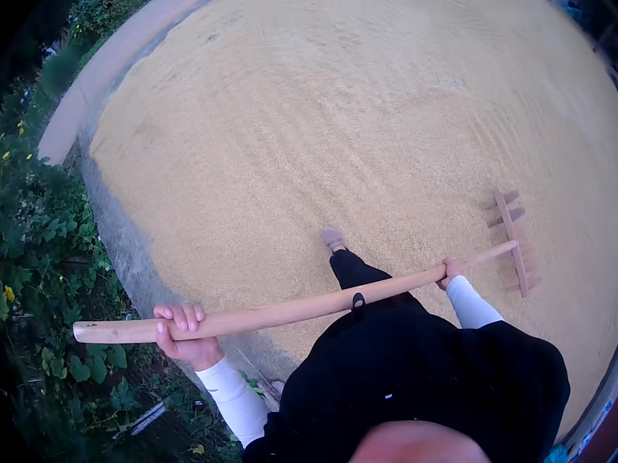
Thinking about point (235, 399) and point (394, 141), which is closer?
point (235, 399)

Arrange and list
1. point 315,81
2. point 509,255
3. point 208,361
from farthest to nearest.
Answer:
point 315,81
point 509,255
point 208,361

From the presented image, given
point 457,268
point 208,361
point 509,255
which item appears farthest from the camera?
point 509,255

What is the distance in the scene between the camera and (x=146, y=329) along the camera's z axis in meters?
0.241

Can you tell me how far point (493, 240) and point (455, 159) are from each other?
0.569 meters

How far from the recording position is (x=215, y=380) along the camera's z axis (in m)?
0.283

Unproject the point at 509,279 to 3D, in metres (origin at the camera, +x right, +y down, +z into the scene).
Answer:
(1.270, 0.307, 1.092)

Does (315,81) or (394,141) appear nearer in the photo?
(394,141)

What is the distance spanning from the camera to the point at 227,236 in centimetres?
134.9

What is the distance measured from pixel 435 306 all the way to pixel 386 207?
2.124ft

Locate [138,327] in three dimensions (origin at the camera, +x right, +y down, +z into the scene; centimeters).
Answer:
(-23.4, 12.6, 23.9)

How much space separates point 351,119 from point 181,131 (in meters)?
1.310

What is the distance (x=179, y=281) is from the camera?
53.22 inches

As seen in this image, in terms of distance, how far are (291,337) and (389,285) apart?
998mm

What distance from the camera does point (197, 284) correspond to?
4.371 feet

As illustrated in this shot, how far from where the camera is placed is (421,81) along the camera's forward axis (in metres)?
1.354

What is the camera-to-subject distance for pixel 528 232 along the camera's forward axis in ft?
3.568

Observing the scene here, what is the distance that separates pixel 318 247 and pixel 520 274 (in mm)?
1217

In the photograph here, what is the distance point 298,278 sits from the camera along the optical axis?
1.262 meters

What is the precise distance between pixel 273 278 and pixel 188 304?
1.007m

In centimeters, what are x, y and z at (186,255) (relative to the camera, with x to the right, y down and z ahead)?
(-77.6, 14.9, 135.7)

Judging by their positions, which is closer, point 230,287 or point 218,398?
point 218,398

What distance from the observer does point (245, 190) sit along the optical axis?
1.383m
